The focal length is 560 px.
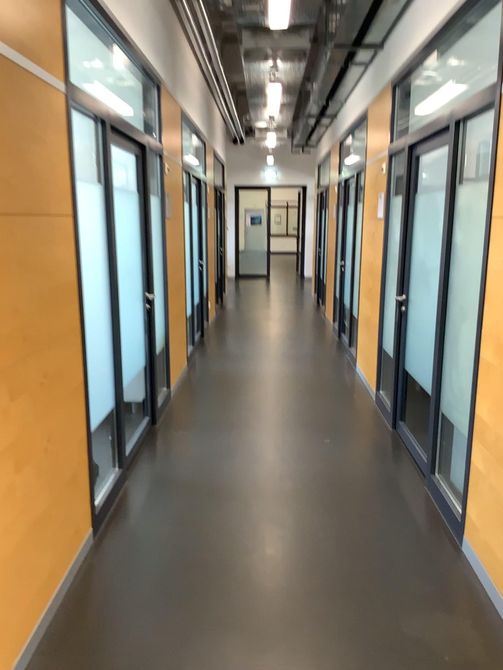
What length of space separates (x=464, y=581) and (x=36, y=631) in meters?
1.77

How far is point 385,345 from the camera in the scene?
463 cm

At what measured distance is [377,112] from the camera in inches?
184

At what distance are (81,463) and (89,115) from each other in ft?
5.43

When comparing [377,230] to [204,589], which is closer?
[204,589]

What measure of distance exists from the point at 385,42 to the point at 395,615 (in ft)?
13.6

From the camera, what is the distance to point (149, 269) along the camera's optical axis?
164 inches

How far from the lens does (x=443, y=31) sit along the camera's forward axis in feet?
10.1

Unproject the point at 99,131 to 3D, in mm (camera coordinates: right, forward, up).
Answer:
(-803, 2961, 1048)

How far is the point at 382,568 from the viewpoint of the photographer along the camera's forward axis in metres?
2.52

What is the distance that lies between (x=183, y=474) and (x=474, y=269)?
6.76ft

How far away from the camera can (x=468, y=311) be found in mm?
2822

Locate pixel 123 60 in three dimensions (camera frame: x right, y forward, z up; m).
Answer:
(-0.77, 3.38, 1.62)

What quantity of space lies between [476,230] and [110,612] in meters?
2.38

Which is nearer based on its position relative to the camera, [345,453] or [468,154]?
[468,154]

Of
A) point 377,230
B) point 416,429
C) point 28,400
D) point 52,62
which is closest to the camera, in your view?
point 28,400

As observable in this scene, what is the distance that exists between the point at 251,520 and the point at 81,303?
4.65 feet

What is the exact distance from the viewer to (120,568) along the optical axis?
2521 millimetres

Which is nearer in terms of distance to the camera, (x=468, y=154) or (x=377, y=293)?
(x=468, y=154)

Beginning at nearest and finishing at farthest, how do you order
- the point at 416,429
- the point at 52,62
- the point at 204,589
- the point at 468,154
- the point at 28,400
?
the point at 28,400, the point at 52,62, the point at 204,589, the point at 468,154, the point at 416,429

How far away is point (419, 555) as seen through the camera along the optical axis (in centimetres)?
262

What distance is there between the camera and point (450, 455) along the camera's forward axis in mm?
2982

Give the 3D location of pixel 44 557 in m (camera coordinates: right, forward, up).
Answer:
(-0.79, 2.14, -0.89)
